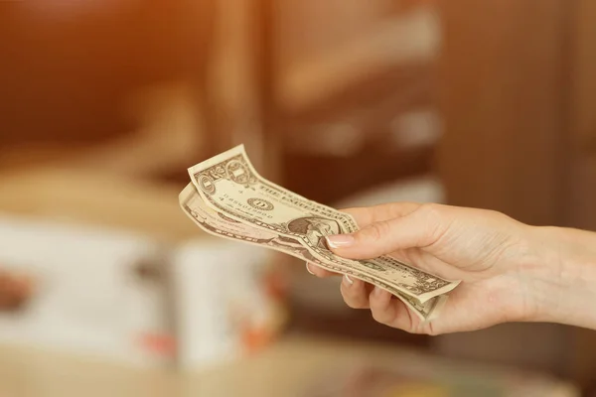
Prompt: Let me know the depth of the paper money at x=298, y=226.
(A) 46.6cm
(B) 23.5cm
(C) 33.1cm
(D) 65.6cm
Response: D

Prompt: If I'm looking through this camera, how far away is the spot at pixel x=379, y=246?
(A) 38.3cm
(B) 63.8cm
(C) 13.8cm
(D) 23.0cm
Response: B

Prompt: Give an estimate of the distance between the paper money at x=298, y=226 and the spot at pixel x=469, y=221.
(A) 8.9cm
(B) 16.4cm
Response: A

Prompt: Estimate how far from the lens the spot at pixel x=391, y=242 is.
(A) 64.0cm
(B) 123.0cm
(C) 236.4cm
Response: A

Prompt: How far away from the viewer does the spot at pixel x=237, y=216 sit?
(A) 20.0cm
(B) 115.9cm
(C) 64.5cm
(D) 35.9cm
Response: C

Prompt: So how far away from us is the spot at pixel x=469, y=221 in this picture?
(A) 122.6cm
(B) 67.1cm
Response: B

Prompt: Measure the straight-line distance from the spot at pixel x=237, y=216 to the spot at pixel x=391, y=242.
(A) 4.2cm
(B) 13.9cm
(C) 7.7cm
(D) 25.3cm
Response: C

